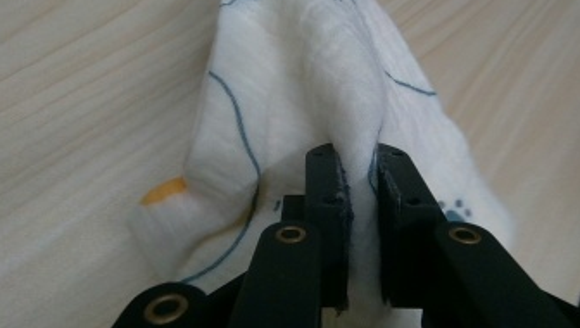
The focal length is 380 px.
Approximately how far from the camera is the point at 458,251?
0.065 metres

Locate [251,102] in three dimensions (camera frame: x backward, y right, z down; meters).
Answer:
(-0.111, -0.011, -0.018)

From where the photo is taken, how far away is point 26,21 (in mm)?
153

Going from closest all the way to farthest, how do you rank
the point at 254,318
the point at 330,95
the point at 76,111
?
the point at 254,318
the point at 330,95
the point at 76,111

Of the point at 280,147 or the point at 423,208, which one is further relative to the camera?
the point at 280,147

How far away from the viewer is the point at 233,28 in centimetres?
11.4

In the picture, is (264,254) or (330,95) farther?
(330,95)

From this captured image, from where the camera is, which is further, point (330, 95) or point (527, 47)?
point (527, 47)

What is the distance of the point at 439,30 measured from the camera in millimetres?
193

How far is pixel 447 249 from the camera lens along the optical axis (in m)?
0.066

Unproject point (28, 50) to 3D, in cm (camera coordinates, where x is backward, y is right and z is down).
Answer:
(-14.9, -9.9, -4.3)

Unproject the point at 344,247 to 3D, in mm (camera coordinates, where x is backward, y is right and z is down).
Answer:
(-81, 12, 18)

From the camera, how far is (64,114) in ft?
0.471

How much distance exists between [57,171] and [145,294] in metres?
0.096

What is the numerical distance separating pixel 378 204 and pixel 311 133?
0.031 m

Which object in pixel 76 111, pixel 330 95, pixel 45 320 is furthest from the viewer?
pixel 76 111

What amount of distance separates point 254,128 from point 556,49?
0.656ft

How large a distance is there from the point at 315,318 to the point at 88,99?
0.431ft

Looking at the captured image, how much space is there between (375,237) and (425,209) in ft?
0.058

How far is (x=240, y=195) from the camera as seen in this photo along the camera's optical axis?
0.110 m

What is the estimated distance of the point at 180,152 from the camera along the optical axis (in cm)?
14.6

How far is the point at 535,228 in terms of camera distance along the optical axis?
160mm

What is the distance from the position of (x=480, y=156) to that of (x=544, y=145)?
4.0 cm
